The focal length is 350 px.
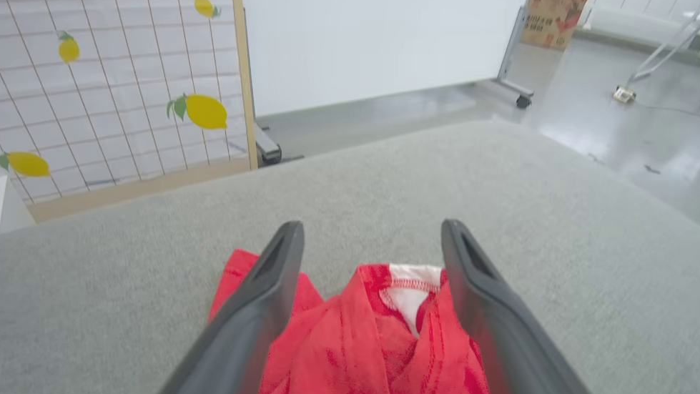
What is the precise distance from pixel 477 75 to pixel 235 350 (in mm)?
1489

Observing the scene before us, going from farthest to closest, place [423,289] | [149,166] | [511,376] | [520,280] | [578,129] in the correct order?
[578,129] → [149,166] → [520,280] → [423,289] → [511,376]

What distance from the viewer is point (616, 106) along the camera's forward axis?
158.1 cm

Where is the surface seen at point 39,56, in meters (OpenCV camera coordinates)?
(-0.504, -0.228, 0.562)

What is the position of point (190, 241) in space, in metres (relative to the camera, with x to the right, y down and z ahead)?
(-0.122, 0.034, 0.268)

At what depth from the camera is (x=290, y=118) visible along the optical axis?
3.504ft

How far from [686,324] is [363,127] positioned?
3.298 feet

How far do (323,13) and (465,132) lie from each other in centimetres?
61.9

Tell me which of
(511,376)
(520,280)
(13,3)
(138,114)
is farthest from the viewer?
(138,114)

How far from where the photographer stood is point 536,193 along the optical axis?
369mm

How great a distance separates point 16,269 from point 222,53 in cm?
58.4

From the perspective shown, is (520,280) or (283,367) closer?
(283,367)

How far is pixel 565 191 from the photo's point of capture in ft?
1.256

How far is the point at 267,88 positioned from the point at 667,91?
2.159m

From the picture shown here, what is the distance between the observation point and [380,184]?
1.156 ft

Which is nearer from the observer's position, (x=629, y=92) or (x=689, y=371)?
(x=689, y=371)

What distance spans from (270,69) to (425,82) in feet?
1.891

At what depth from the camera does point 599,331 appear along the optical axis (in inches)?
9.36

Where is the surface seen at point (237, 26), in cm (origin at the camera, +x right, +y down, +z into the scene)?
(-22.1, -33.6, 69.5)

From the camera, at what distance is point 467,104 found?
1.378 meters

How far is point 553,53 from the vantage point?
2.210m

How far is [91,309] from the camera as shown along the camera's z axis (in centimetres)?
21.3

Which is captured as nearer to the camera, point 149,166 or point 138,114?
point 138,114
